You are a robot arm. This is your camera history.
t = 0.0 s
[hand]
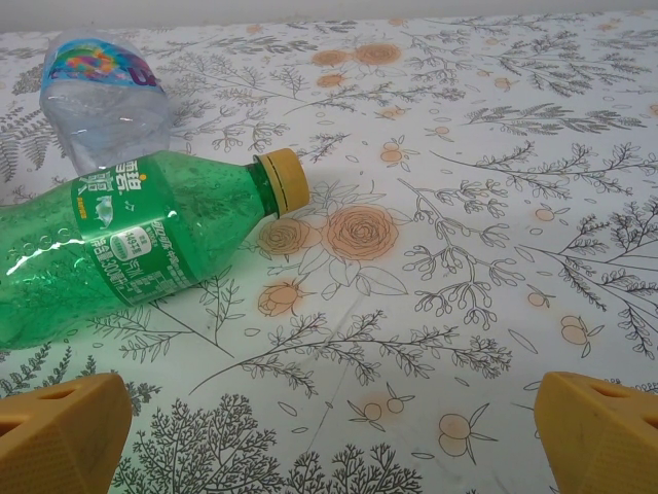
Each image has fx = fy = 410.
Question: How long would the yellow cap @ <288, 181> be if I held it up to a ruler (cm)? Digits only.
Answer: 2.9

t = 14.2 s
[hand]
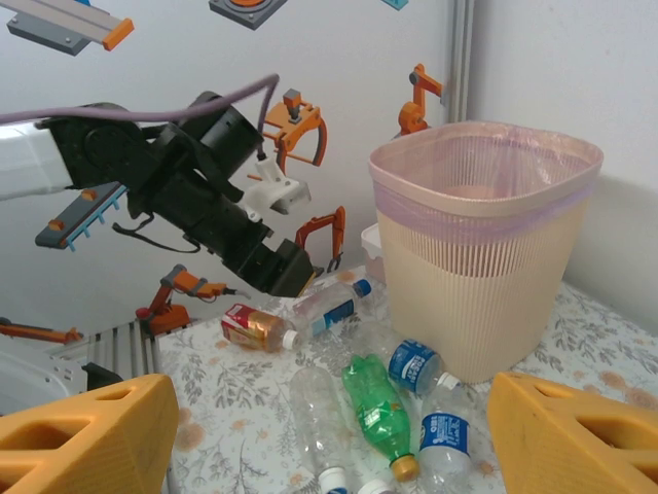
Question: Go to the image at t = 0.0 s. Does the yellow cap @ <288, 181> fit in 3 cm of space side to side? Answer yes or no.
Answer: yes

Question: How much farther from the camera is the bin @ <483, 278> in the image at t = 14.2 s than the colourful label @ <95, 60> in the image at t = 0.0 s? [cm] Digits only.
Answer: 20.8

